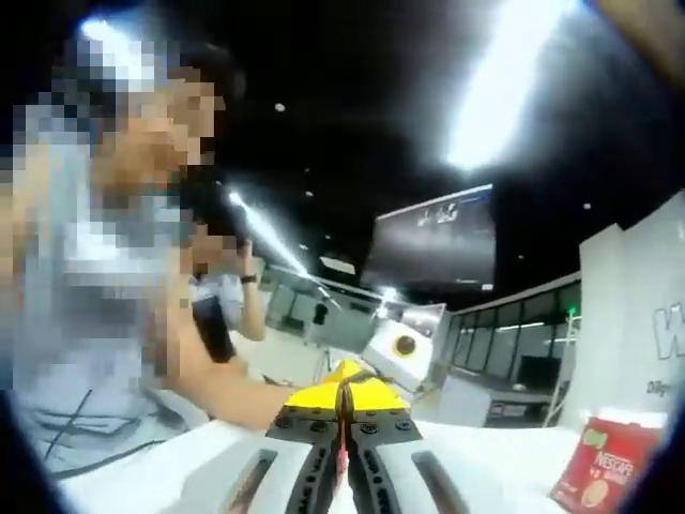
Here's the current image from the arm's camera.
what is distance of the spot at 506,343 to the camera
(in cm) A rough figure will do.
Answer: Somewhere near 339 centimeters.
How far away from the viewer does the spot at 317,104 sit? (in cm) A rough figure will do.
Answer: The spot at 317,104 sits about 156 centimeters away.
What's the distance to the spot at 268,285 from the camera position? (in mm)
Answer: 5103 millimeters.
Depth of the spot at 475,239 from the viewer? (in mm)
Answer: I'd say 570 millimeters.
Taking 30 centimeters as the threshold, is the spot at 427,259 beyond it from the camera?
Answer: Yes.
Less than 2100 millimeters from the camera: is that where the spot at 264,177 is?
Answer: No.
